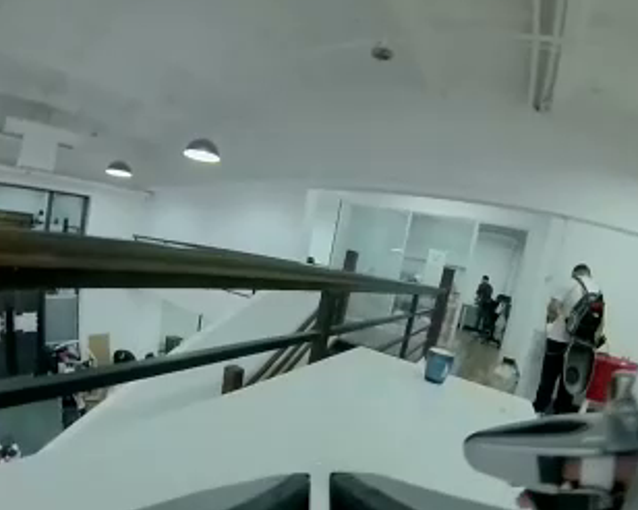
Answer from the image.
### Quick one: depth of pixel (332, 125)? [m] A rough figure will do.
4.8 m.

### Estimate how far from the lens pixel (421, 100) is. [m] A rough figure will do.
4.3 m.

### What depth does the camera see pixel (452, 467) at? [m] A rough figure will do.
0.4 m.

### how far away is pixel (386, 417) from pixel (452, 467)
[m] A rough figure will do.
0.2 m.

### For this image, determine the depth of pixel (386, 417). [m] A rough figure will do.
0.6 m.

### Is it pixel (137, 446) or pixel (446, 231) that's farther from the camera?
Pixel (446, 231).

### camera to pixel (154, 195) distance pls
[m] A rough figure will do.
6.5 m.

